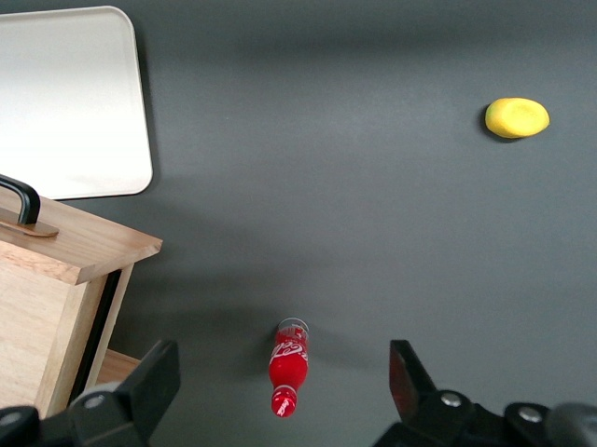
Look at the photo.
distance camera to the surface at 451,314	579 millimetres
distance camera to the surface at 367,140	541 millimetres
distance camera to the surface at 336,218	559 millimetres
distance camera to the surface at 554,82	526 millimetres
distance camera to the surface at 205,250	570 millimetres
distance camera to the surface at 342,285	574 millimetres
